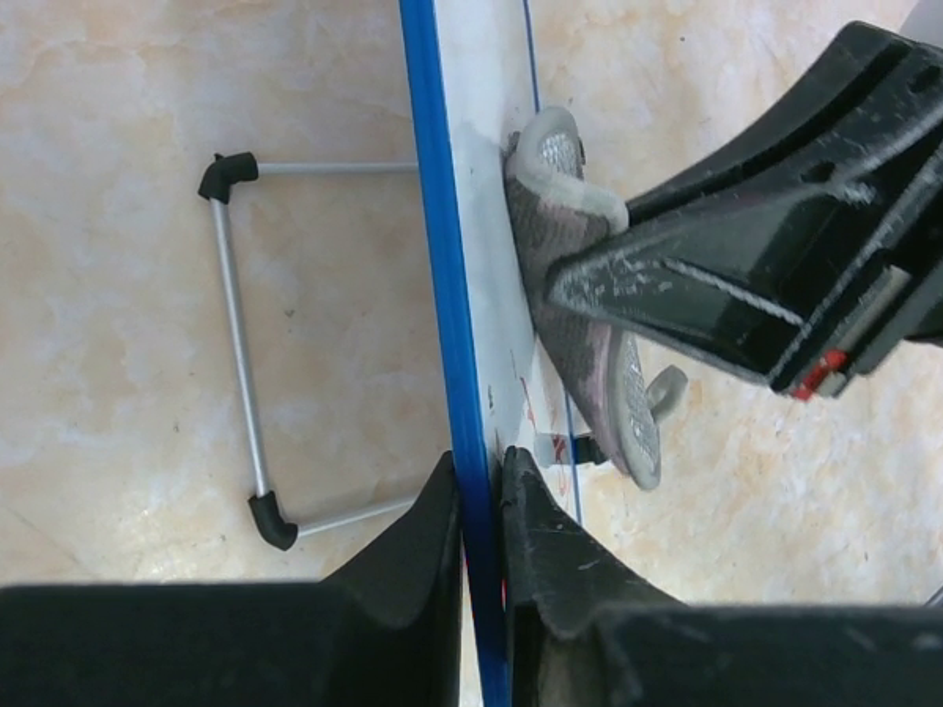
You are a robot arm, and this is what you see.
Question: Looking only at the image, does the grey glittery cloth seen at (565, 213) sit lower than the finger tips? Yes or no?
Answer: No

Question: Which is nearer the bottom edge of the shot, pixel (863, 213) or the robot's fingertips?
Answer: The robot's fingertips

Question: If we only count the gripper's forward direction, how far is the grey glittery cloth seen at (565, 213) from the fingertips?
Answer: Around 71 millimetres

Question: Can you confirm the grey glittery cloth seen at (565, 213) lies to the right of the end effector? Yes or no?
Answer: Yes

